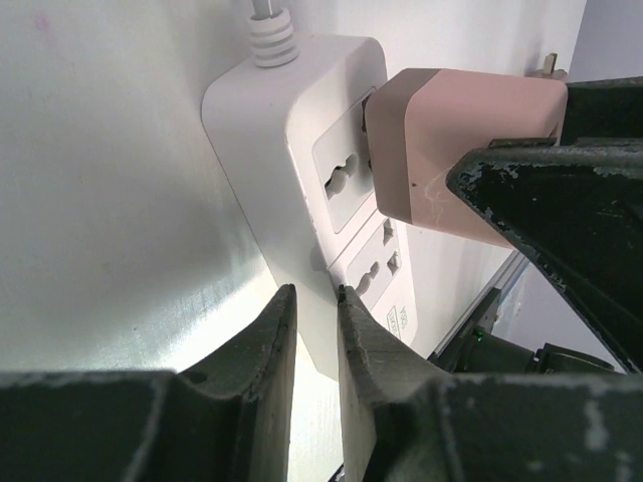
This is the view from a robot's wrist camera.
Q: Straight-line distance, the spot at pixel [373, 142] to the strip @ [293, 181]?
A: 0.027 meters
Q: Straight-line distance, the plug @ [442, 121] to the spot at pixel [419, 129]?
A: 0.007 meters
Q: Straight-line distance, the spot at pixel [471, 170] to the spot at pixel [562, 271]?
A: 0.033 meters
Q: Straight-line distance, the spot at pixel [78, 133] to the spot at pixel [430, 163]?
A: 0.085 meters
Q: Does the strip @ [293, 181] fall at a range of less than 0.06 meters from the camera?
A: no
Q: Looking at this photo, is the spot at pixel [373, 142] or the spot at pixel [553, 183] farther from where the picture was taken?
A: the spot at pixel [373, 142]
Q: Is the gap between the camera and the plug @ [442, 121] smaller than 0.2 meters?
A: yes
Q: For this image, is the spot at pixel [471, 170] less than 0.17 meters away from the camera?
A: yes
